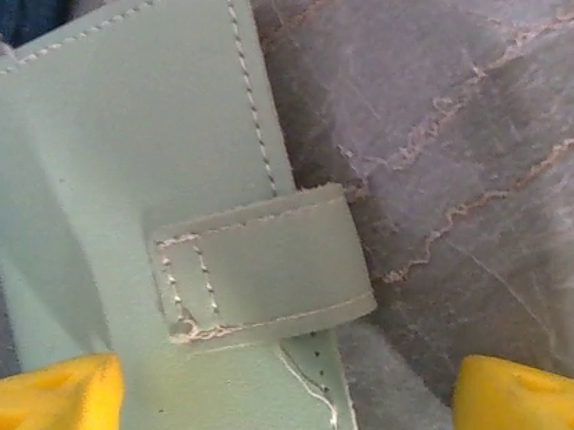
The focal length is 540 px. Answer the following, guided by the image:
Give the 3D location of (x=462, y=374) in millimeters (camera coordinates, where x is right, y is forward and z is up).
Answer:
(30, 92, -27)

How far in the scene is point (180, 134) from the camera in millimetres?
92

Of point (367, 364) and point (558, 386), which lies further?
point (367, 364)

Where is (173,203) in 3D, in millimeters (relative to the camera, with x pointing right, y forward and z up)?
(-20, 93, 2)

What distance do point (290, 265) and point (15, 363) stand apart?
9.5 centimetres

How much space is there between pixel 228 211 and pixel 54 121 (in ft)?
0.131

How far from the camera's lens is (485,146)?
88 mm

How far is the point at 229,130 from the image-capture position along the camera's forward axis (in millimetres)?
90

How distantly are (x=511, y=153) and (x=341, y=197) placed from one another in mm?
29

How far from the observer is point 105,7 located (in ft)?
0.309

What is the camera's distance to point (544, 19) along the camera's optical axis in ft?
0.267

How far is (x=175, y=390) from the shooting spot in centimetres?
9.8

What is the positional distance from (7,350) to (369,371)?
9.7 centimetres

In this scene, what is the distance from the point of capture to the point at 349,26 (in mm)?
94

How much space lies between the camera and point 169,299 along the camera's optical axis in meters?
0.093

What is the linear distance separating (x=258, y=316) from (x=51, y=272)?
45 mm

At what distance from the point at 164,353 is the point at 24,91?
56 mm

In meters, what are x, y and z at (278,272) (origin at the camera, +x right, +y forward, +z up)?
(-0.001, 0.087, -0.009)

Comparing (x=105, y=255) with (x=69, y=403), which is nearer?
(x=69, y=403)

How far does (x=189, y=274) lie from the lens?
91mm
